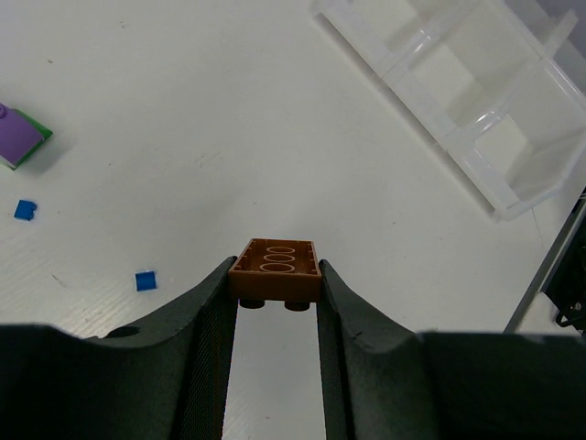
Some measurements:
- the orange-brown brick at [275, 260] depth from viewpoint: 144 millimetres.
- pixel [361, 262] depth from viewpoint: 397 millimetres.
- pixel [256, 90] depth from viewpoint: 405 millimetres.
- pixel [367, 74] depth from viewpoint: 462 millimetres.
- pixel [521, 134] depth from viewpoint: 533 millimetres.
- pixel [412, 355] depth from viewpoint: 39 millimetres.
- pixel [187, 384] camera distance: 75 millimetres.
